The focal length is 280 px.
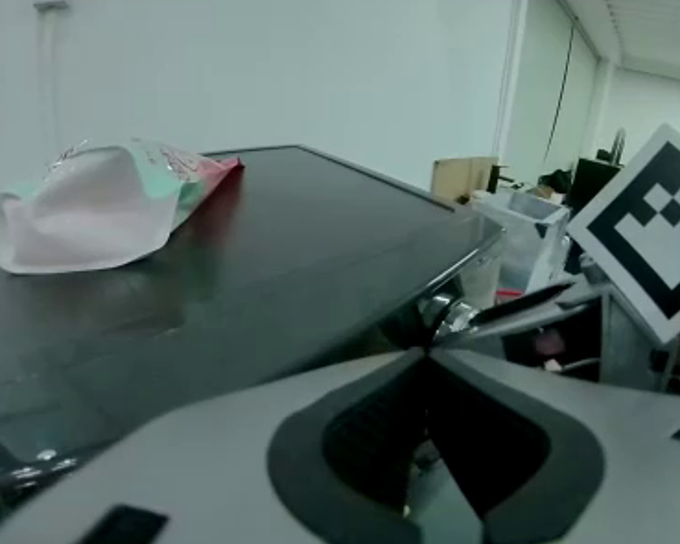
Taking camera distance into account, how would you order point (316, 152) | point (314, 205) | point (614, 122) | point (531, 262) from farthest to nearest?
point (614, 122), point (531, 262), point (316, 152), point (314, 205)

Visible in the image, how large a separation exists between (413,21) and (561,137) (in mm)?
3073

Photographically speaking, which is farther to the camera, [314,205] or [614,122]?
[614,122]

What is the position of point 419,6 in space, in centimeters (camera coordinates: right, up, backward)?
(24.0, 99.3, -71.7)

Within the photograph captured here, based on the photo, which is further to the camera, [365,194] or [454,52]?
[454,52]

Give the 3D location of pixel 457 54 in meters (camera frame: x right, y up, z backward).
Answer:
(0.489, 0.979, -0.922)

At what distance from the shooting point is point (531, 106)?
68.40 inches

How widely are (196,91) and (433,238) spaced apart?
73.7cm

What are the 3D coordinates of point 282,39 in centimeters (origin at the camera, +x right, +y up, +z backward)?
(-20.0, 62.8, -62.5)

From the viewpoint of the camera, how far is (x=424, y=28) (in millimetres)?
783

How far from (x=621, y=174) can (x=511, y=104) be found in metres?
1.803

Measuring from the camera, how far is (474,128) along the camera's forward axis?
1.239 metres

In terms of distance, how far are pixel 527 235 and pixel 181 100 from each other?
1416mm

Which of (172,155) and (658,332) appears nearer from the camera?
(658,332)

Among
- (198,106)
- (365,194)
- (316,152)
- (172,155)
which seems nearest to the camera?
(172,155)

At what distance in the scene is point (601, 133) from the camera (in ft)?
9.355

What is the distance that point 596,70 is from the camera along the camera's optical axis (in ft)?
7.573

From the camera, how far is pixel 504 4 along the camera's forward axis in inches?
34.34

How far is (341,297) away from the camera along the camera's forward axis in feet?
0.522

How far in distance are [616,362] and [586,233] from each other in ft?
0.176

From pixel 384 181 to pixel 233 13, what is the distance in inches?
26.04

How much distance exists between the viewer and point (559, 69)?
5.668 feet

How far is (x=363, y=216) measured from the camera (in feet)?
0.832
